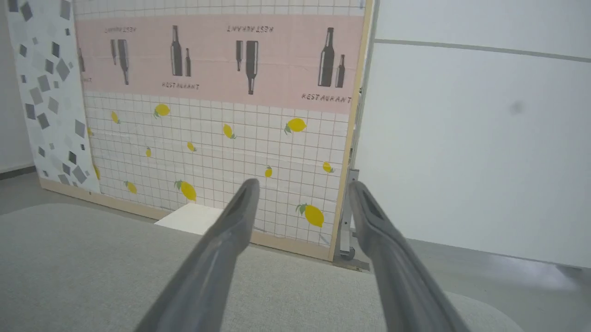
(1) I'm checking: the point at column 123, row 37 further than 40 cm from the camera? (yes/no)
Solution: yes
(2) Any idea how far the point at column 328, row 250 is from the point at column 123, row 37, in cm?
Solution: Straight line: 125.0 cm.
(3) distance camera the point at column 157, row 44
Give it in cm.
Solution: It's 91.1 cm away.
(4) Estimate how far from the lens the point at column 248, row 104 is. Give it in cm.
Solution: Looks like 88.9 cm.
